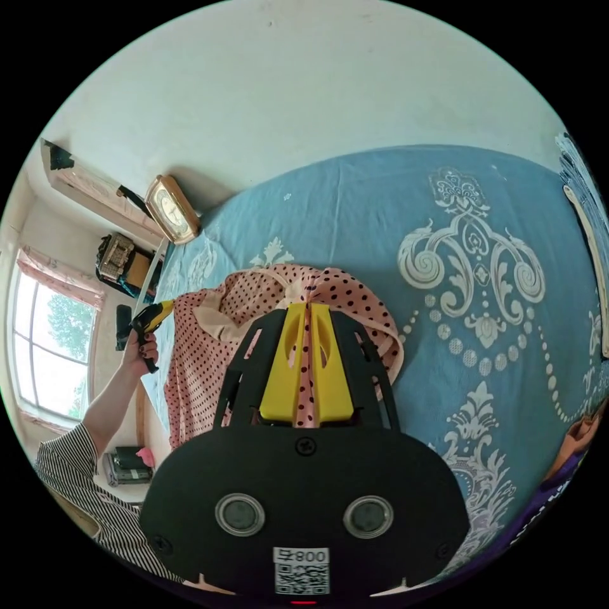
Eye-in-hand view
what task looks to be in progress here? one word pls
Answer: Folding
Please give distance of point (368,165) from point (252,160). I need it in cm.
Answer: roughly 35.5 cm
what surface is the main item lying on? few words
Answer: A blue cover with white ornate patterns
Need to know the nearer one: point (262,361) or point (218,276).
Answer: I'd say point (262,361).
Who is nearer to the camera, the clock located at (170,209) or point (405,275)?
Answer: Should be point (405,275).
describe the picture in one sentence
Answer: A wrist-style fisheye view shows a black and yellow gripper holding a pink fabric item with dark polka dots over a blue patterned cover, with a person's arm in a striped sleeve holding another black and yellow device at the left by a window.
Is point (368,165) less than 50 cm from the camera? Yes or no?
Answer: yes
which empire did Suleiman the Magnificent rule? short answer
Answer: The Ottoman Empire
